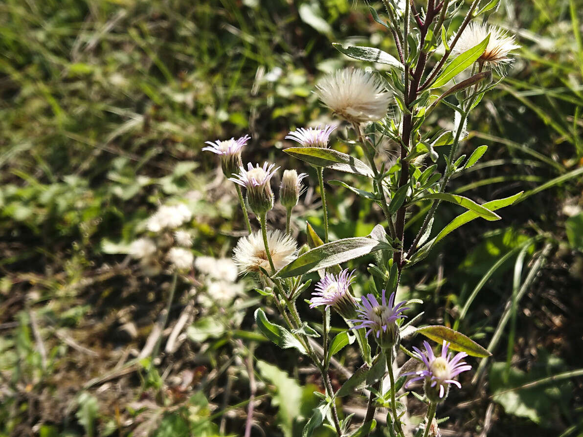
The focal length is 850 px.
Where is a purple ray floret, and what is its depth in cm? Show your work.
Position in the image: (439, 369)
Edges: (410, 378), (471, 367)
Span in pixels = sqrt((471 - 410)^2 + (378 - 367)^2) = 62 px
Real span ≈ 1.4 cm
Distance from the camera = focal length * real span / span in pixels = 850 * 1.4 / 62 = 19.2 cm
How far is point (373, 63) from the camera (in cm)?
19.5
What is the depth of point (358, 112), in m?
0.19
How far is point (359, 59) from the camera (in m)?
0.19
